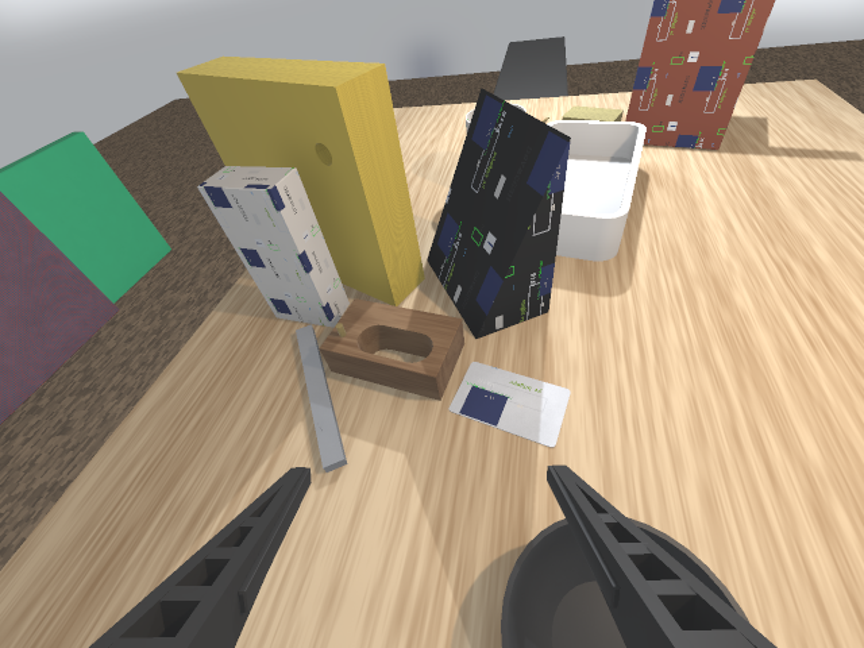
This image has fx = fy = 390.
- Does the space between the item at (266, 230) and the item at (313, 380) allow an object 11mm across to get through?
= No
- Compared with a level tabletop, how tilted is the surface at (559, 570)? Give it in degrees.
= 42
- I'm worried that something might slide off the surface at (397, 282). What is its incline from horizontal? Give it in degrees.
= 89
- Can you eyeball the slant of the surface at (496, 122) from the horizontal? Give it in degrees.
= 65
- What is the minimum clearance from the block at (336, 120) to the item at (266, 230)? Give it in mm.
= 21
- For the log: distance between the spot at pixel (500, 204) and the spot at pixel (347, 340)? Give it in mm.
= 175
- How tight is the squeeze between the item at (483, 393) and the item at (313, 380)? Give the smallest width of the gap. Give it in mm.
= 89
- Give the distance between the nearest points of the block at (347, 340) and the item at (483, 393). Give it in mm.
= 9
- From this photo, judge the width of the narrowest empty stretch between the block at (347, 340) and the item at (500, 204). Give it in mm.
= 11
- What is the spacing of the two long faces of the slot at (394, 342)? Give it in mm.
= 32
